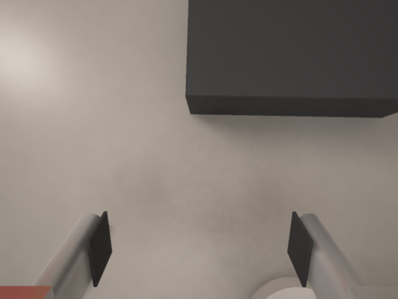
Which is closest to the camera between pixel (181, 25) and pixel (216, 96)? pixel (216, 96)
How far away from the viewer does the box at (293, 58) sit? 6.7 inches
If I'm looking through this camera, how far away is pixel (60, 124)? 8.7 inches
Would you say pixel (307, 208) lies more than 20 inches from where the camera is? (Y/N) N
